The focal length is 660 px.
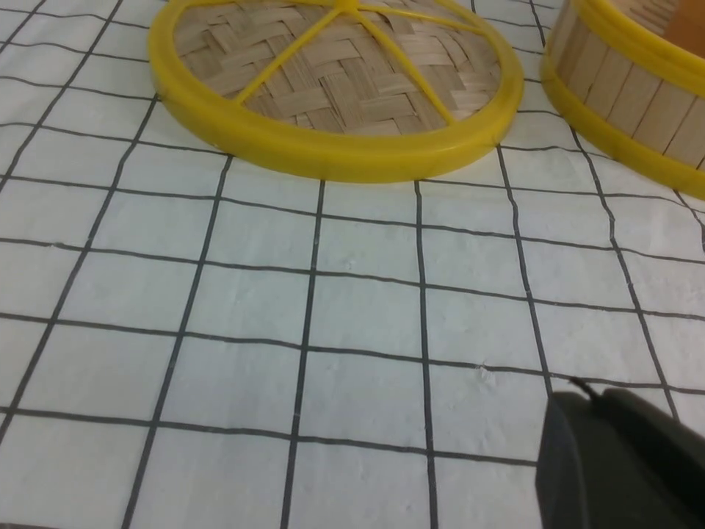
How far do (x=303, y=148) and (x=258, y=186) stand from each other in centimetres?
2.9

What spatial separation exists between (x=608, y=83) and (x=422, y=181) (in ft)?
0.411

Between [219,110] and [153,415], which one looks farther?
[219,110]

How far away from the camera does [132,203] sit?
29.8 centimetres

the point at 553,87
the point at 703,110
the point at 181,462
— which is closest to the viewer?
the point at 181,462

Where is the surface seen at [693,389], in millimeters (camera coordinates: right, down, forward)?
(135, 50, 268)

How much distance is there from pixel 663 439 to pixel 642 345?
0.197 meters

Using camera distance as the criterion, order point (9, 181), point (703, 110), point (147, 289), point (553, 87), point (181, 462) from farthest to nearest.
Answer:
1. point (553, 87)
2. point (703, 110)
3. point (9, 181)
4. point (147, 289)
5. point (181, 462)

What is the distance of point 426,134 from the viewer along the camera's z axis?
340 mm

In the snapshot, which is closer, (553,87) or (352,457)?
(352,457)

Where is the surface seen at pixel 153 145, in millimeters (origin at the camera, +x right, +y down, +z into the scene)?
(-100, -59, 330)

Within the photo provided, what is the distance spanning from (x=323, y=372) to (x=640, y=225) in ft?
0.624

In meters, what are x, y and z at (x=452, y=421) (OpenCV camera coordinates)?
(0.036, 0.057, 0.241)

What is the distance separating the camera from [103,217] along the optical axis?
0.289 metres

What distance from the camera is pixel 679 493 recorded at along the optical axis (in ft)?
0.288

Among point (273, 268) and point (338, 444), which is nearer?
point (338, 444)

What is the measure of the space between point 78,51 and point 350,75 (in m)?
0.162

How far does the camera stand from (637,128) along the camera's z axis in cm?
36.8

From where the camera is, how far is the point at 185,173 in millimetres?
319

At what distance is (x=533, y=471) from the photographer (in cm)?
23.2

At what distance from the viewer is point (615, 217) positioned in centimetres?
34.1

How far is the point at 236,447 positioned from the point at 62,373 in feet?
0.224

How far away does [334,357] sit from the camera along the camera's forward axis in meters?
0.253
